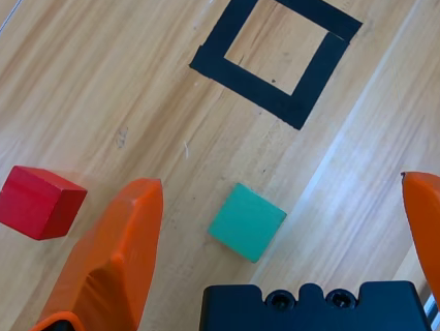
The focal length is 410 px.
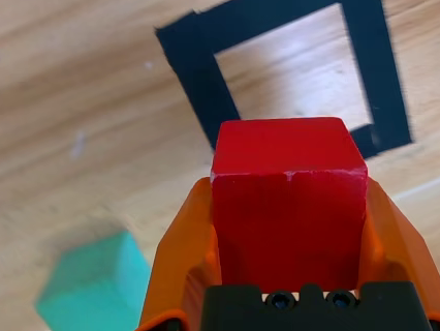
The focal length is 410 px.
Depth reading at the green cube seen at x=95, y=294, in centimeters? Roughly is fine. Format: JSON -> {"estimate_cm": 19}
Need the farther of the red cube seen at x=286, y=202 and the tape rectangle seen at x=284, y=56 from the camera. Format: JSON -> {"estimate": "tape rectangle"}
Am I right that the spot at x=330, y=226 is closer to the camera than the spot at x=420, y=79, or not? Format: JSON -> {"estimate": true}
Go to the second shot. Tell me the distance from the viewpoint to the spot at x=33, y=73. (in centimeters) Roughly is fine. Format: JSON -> {"estimate_cm": 19}
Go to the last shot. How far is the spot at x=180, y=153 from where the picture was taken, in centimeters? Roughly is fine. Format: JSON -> {"estimate_cm": 21}
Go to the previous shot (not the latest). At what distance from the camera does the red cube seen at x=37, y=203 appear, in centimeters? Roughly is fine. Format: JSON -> {"estimate_cm": 29}
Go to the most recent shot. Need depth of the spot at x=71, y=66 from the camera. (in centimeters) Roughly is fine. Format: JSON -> {"estimate_cm": 19}
